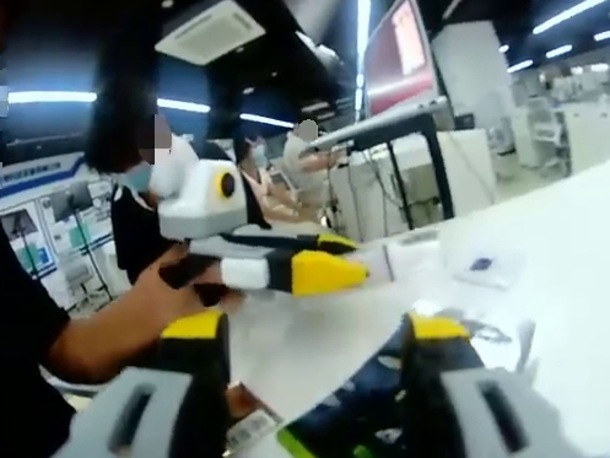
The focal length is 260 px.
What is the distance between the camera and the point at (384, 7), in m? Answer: 2.482
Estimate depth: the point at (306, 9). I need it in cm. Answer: 60.1
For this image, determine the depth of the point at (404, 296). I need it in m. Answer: 0.232
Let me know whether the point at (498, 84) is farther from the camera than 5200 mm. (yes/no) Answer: no
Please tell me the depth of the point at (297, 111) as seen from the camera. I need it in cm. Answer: 517.5
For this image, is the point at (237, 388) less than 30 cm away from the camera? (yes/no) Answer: yes
